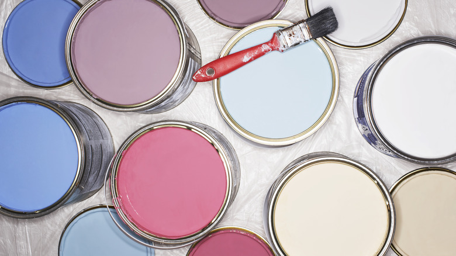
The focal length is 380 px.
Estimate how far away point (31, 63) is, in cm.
57.0
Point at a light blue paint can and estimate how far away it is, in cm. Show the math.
Location: (277, 89)
Edges: (217, 103), (338, 75)
Span in pixels = sqrt((338 - 217)**2 + (103 - 75)**2) = 124 px
True span ~ 16.9 cm
Depth = focal length * true span / span in pixels = 380 * 16.9 / 124 = 51.8 cm
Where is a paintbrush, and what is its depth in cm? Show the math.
Location: (276, 43)
Edges: (193, 79), (334, 17)
Span in pixels = sqrt((334 - 193)**2 + (79 - 17)**2) = 154 px
True span ~ 20.0 cm
Depth = focal length * true span / span in pixels = 380 * 20.0 / 154 = 49.4 cm
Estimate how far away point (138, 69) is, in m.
0.499
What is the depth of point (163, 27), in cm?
49.1
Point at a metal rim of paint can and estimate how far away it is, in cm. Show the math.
Location: (229, 172)
Edges: (120, 228), (228, 142)
Span in pixels = sqrt((228 - 120)**2 + (228 - 142)**2) = 138 px
True span ~ 18.0 cm
Depth = focal length * true span / span in pixels = 380 * 18.0 / 138 = 49.6 cm
